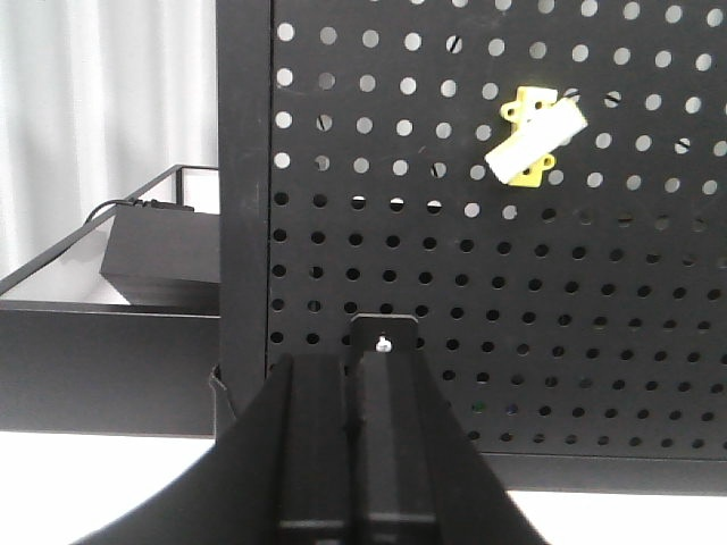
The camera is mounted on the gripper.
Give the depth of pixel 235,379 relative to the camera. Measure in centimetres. Roughly 25.0 centimetres from the viewpoint.
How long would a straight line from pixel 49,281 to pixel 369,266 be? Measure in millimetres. About 210 millimetres.
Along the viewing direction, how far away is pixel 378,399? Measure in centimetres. About 8.9 centimetres.
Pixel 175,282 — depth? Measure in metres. Its depth is about 0.284 metres.
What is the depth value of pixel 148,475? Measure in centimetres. The camera is 27.5 centimetres from pixel 148,475.
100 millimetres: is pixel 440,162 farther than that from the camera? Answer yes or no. Yes
